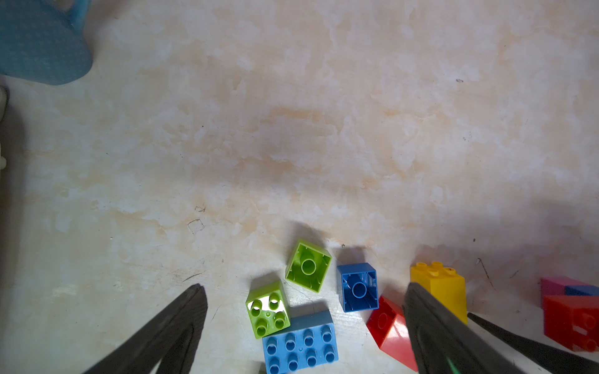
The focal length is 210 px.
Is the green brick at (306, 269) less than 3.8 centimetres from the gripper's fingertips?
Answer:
no
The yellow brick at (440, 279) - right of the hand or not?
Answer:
yes
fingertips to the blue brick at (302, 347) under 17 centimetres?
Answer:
yes
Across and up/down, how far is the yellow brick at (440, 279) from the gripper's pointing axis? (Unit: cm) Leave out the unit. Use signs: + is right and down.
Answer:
11.9, 6.6
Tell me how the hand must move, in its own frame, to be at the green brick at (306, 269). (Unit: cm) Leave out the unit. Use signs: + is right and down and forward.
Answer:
0.4, 6.1, 6.9
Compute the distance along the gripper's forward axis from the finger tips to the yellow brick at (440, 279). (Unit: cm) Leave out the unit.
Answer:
6.2
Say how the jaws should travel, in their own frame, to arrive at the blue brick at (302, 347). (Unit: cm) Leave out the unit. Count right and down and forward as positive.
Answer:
0.1, 11.6, 3.8
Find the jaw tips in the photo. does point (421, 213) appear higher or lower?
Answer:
higher
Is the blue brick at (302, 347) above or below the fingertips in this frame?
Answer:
below
